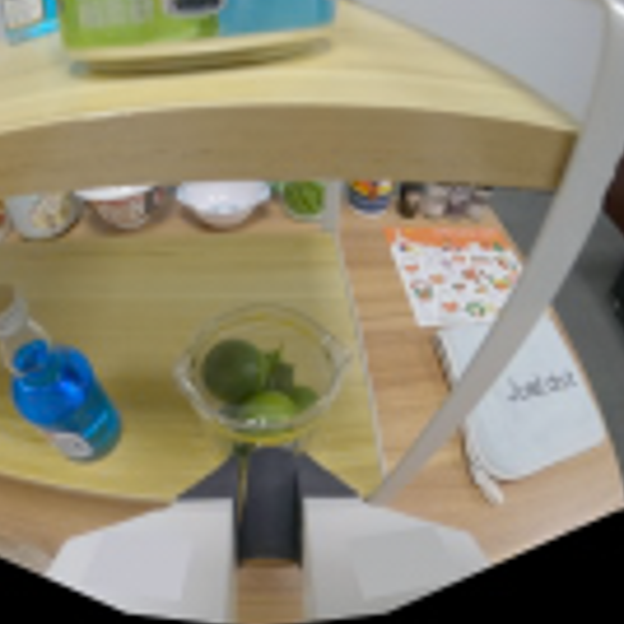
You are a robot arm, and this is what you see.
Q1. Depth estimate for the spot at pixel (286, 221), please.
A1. The camera is 57.7 cm from the spot at pixel (286, 221).

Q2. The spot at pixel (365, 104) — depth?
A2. The spot at pixel (365, 104) sits about 4.5 cm away.

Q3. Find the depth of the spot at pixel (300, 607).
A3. I'd say 25.5 cm.

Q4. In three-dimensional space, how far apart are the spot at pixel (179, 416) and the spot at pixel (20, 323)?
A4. I get 10.0 cm.

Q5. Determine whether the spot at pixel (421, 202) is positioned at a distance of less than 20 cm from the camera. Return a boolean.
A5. false

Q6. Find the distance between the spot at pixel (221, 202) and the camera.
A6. Roughly 53.7 cm from the viewpoint.

